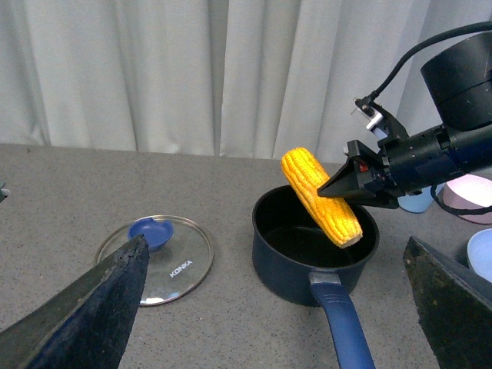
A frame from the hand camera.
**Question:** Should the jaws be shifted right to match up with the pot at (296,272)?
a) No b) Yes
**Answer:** b) Yes

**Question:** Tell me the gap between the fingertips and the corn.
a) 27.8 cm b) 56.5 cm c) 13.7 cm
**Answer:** a) 27.8 cm

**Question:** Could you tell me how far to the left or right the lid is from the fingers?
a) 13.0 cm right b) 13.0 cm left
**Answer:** b) 13.0 cm left

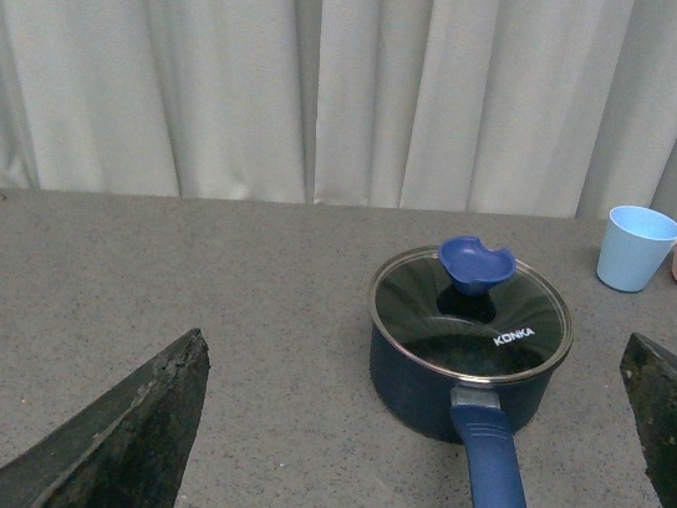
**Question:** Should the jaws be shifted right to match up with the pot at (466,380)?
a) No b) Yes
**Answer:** b) Yes

